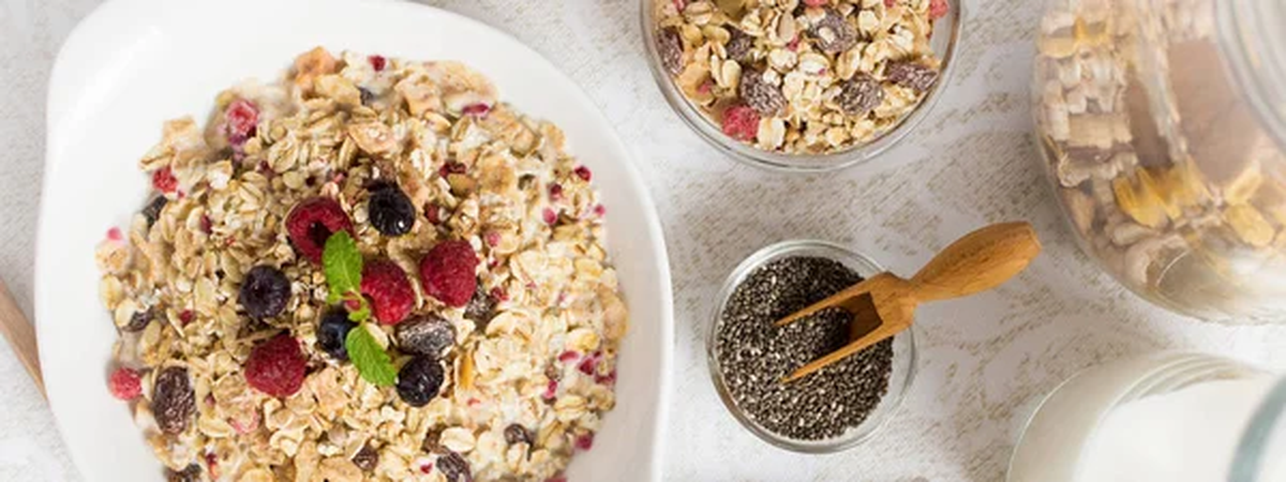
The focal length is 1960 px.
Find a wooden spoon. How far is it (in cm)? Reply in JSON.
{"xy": [926, 285], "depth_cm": 58.6}
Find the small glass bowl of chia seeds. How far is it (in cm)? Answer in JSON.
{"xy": [798, 343], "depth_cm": 62.3}
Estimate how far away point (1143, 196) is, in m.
0.556
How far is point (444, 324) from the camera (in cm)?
58.5
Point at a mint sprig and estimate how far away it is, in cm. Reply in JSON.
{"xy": [352, 294], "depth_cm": 58.0}
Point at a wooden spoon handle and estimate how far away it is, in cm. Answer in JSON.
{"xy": [978, 262], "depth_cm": 57.1}
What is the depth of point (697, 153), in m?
0.640
